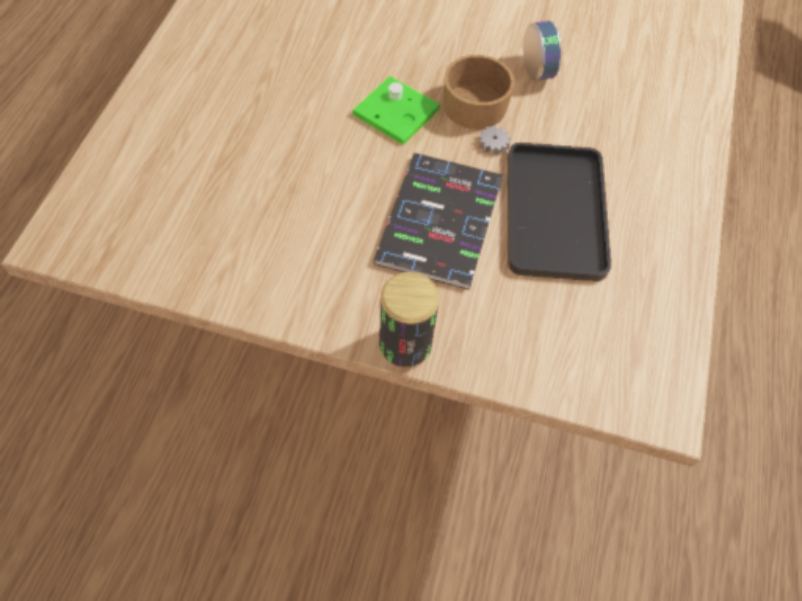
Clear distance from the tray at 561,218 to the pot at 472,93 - 5 centimeters
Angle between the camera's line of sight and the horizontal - 60°
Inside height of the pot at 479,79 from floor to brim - 5 centimeters
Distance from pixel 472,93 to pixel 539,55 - 11 centimeters
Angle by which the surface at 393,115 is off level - 1°
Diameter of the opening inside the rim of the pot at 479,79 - 9 centimeters
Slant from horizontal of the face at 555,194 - 0°
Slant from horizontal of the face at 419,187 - 0°
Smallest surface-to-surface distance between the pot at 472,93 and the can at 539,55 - 5 centimeters
